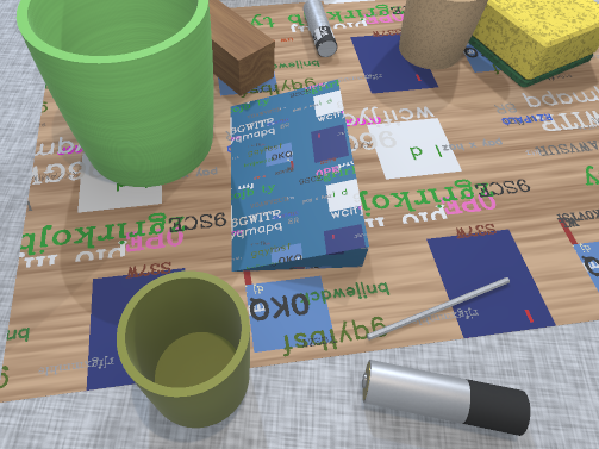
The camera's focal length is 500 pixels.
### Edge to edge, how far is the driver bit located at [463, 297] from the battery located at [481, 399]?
14mm

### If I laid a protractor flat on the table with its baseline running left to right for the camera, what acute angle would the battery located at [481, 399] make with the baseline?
10 deg

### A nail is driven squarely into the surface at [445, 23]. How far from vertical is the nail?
88 deg

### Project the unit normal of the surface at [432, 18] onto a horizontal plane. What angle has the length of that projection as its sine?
88 deg

